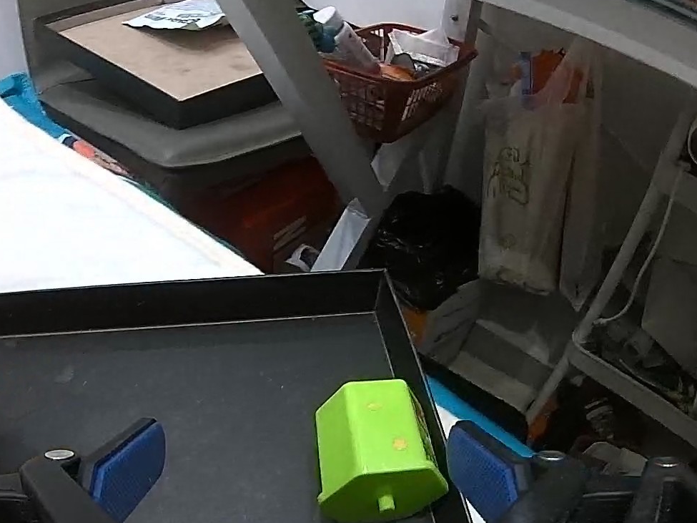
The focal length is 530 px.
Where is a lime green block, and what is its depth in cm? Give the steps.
Pixel: (375, 448)
Opposite edges: (317, 460), (428, 441)
Size in the image = √((428 − 317)² + (460 − 441)²) = 113 px
True size ≈ 4.8 cm
Distance from the camera = focal length × true size ÷ size in the image = 530 × 4.8 ÷ 113 = 22.5 cm
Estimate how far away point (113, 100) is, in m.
0.614
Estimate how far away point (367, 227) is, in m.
0.677
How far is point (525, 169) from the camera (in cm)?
51.4
